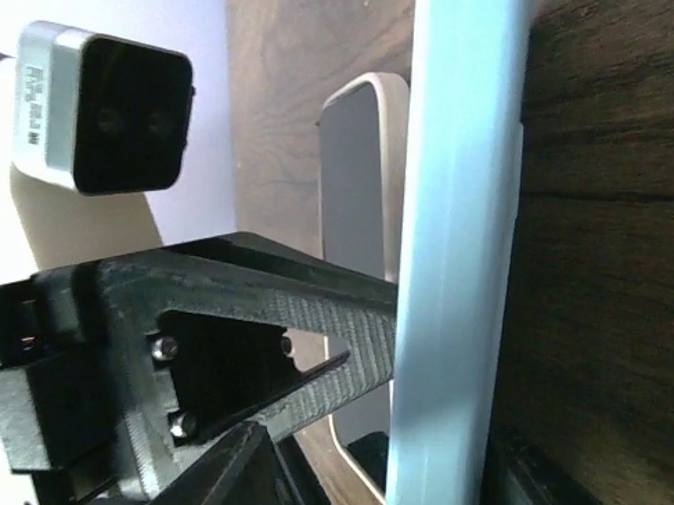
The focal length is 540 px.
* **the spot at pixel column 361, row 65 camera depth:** 21.8 centimetres
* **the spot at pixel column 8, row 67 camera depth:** 14.6 centimetres
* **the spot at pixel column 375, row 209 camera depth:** 17.8 centimetres
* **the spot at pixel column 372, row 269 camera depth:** 18.5 centimetres
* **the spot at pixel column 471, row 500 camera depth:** 7.8 centimetres
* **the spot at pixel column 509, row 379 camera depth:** 13.2 centimetres
